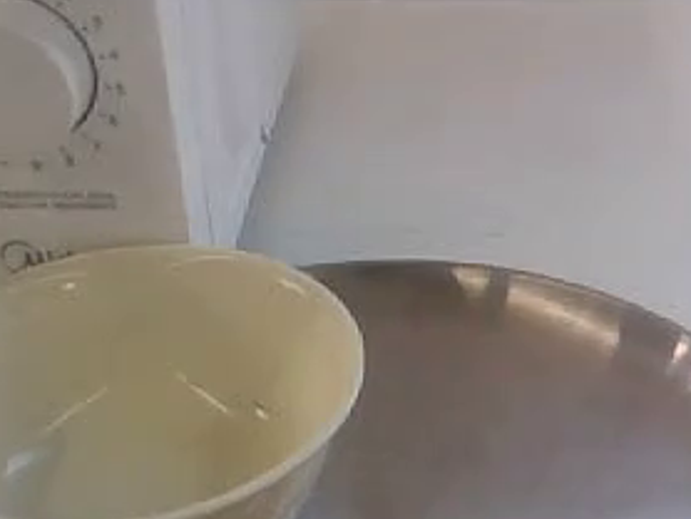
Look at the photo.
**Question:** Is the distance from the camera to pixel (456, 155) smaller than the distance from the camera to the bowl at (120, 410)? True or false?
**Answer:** false

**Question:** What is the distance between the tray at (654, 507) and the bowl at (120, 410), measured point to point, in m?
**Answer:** 0.164 m

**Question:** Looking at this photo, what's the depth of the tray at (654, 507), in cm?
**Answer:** 34.2 cm

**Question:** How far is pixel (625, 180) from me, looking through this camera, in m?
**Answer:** 0.528 m

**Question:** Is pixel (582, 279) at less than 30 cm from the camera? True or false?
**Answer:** false

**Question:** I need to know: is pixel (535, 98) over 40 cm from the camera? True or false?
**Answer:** true

